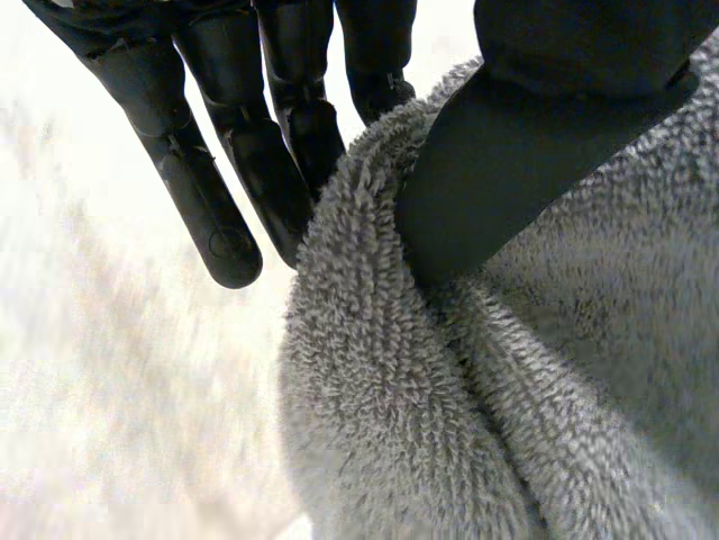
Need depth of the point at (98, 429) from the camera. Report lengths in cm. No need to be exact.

approx. 56 centimeters

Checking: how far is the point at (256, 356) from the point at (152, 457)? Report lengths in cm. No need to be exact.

approx. 20 centimeters

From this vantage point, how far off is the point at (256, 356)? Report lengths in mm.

approx. 704 millimeters

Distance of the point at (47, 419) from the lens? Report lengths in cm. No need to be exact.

approx. 53 centimeters

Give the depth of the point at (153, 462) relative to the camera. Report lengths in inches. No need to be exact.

approx. 23 inches

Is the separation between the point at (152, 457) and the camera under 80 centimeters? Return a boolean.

true

